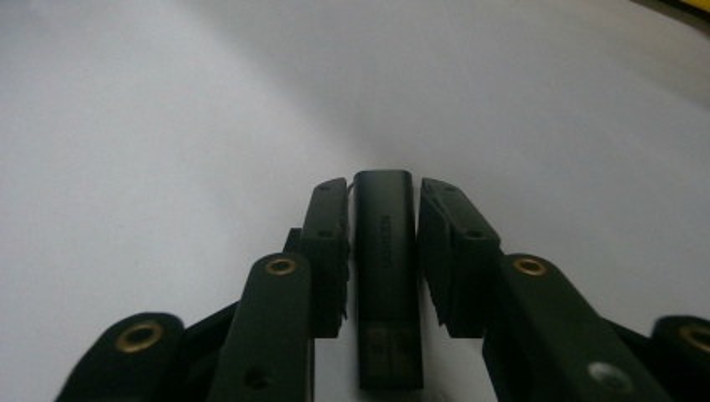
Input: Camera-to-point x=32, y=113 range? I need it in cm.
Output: 14.1 centimetres.
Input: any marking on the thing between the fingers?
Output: Yes, there's faint lettering running lengthwise along its top face.
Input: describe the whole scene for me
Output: A black two-finger gripper reaches in from the bottom of the view, with its jaws on either side of a slim dark stick that looks like a USB device. The stick lies on a plain, pale surface with soft shadows across it. A bit of something yellow and dark shows in the top right corner.
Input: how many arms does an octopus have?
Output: An octopus has eight arms.
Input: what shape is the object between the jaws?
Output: It's a long, slim bar with rounded corners at its far end.
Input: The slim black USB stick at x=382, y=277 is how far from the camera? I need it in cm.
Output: 8.8 centimetres.
